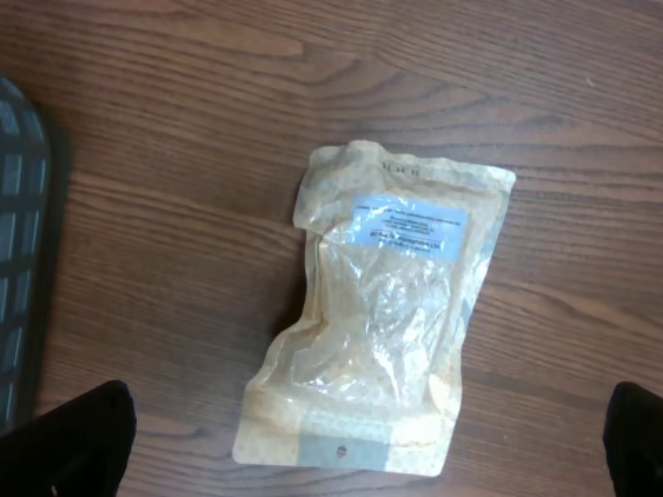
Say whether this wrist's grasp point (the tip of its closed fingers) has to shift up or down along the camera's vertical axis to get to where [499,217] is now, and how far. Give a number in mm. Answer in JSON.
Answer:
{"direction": "up", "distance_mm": 56}

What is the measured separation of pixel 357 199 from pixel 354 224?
1.7cm

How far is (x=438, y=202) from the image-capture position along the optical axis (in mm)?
287

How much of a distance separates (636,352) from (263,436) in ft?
0.915

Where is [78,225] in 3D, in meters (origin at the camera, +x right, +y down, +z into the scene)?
(-0.179, -0.016, 0.330)

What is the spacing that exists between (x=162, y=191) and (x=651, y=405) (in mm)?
311

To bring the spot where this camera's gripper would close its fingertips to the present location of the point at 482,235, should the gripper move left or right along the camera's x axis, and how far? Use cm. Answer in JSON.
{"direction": "right", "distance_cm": 9.8}

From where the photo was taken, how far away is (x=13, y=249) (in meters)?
0.263

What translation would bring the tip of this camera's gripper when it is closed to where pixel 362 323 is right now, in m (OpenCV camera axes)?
(0.014, 0.014, 0.189)

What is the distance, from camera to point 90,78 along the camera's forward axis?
31.7cm

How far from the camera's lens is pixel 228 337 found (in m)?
0.333

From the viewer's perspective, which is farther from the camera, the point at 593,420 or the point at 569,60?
the point at 593,420

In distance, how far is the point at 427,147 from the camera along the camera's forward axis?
0.311 meters

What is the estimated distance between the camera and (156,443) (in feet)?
1.134

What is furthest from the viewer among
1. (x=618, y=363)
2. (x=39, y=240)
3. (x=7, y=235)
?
(x=618, y=363)

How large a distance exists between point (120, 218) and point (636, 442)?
12.93 inches

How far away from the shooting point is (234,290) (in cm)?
32.9

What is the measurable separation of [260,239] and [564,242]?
0.219 meters

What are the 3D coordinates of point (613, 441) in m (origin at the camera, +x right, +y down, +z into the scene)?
(0.054, 0.037, 0.082)

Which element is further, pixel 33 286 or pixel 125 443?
pixel 33 286

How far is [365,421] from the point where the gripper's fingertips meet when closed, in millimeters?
229

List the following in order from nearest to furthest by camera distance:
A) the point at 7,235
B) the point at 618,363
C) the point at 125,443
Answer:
1. the point at 125,443
2. the point at 7,235
3. the point at 618,363

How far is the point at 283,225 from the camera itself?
32.2 cm

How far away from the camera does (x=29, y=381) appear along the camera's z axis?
0.340 metres

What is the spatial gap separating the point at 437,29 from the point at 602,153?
0.146 metres

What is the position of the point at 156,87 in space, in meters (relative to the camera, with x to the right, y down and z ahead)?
(-0.119, -0.110, 0.316)

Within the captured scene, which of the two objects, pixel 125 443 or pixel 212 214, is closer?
pixel 125 443
